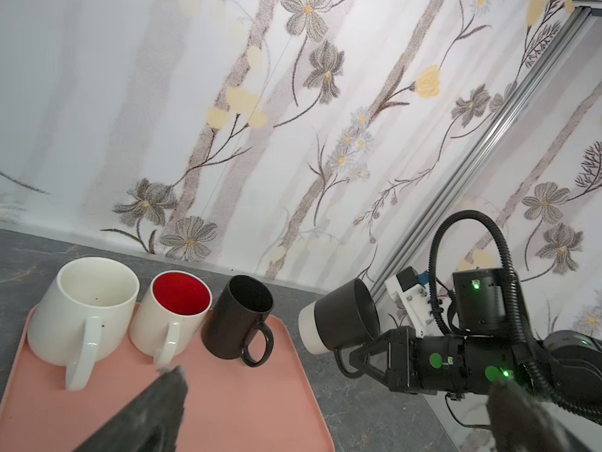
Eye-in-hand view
Say the white mug at column 81, row 317 is blown rightward. Does it drift toward the edge or the middle of the image? The middle
Taking min over x of the image's centre point and the white mug at column 81, row 317, which would be picked, the object or the centre? The object
